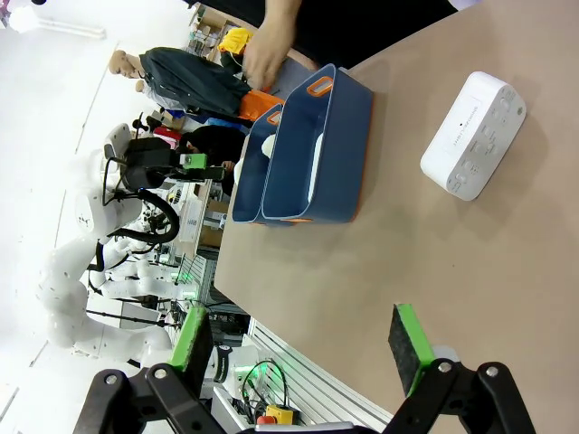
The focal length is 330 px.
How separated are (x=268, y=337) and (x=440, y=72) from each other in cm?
90.8

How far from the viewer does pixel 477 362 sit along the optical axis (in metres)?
0.29

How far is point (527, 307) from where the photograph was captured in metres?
0.25

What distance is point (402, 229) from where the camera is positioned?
43.7 cm

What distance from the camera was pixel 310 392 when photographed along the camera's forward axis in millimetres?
762

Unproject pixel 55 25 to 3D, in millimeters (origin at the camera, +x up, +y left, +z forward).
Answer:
(2661, 3158, 2999)

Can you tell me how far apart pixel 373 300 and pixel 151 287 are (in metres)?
1.98

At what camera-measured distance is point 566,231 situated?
23.1cm

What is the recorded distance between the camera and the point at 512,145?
301 millimetres

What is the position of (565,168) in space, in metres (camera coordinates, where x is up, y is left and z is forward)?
(0.054, -0.272, 0.239)

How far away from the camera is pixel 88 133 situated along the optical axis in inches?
153.55

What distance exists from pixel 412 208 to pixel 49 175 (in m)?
4.81

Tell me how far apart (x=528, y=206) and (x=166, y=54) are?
204.9 cm

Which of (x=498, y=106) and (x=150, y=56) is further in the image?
(x=150, y=56)

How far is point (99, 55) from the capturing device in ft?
12.10

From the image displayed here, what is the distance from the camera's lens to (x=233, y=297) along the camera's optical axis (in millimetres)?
966

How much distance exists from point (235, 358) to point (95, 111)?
4357mm

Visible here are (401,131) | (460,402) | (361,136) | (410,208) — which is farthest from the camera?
(361,136)

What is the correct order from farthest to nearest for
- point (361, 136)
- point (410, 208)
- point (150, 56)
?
point (150, 56) → point (361, 136) → point (410, 208)

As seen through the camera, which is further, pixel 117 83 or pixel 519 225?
pixel 117 83

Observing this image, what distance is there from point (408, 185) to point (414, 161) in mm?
37

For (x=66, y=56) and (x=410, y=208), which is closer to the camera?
(x=410, y=208)

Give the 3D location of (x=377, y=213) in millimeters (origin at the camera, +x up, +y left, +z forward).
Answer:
(15, -133, 488)
